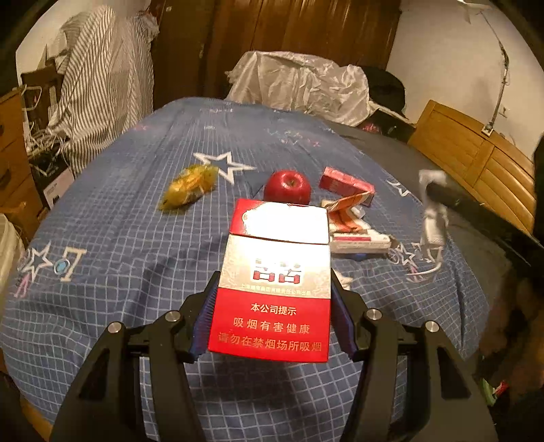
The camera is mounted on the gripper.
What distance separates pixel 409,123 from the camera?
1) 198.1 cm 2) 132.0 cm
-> 2
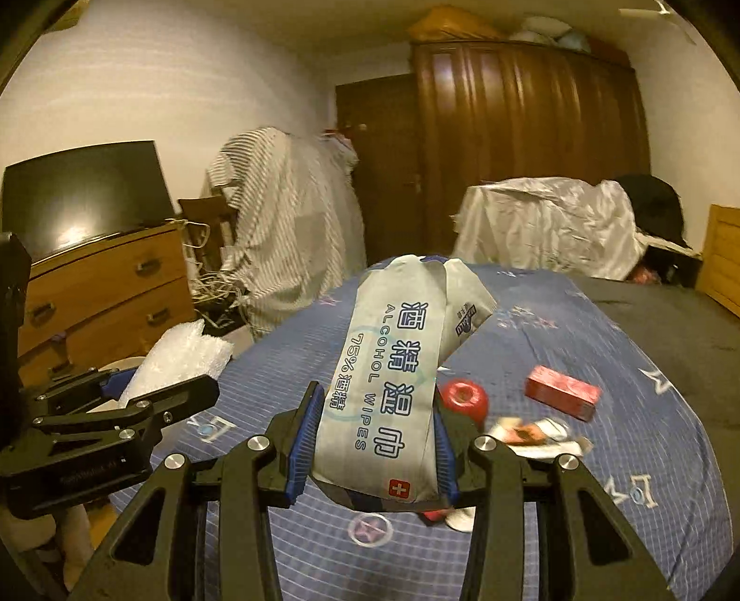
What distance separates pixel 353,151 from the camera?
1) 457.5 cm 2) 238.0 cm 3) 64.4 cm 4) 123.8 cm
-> 2
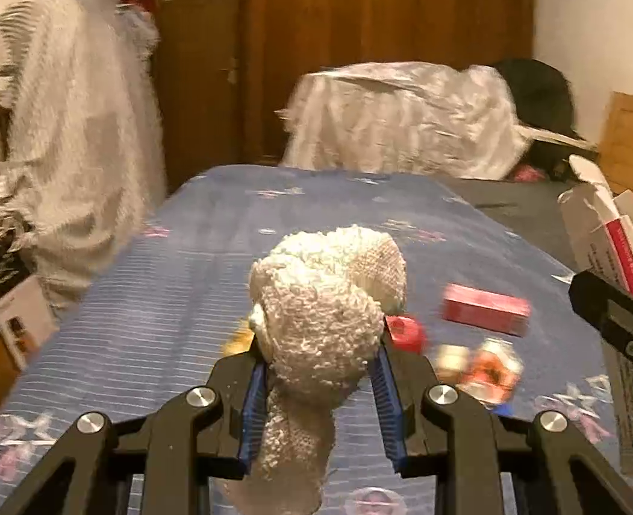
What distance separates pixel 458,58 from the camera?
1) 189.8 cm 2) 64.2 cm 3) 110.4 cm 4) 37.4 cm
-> 1
